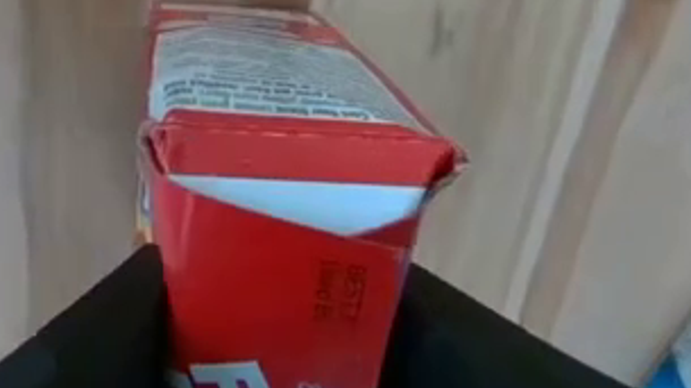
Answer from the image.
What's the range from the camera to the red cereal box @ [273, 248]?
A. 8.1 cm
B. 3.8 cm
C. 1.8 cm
A.
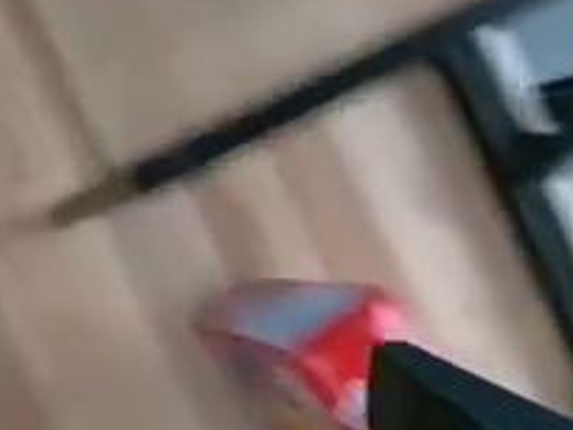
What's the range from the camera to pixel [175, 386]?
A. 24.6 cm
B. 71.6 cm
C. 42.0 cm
C.
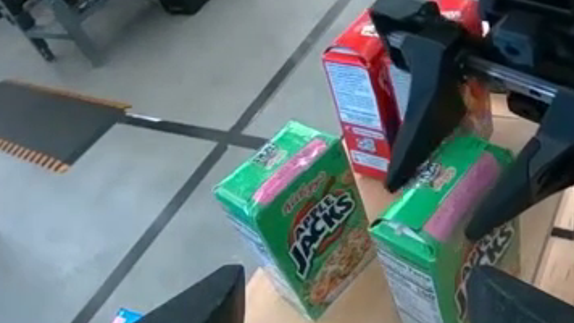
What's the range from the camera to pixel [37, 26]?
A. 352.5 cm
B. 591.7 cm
A.
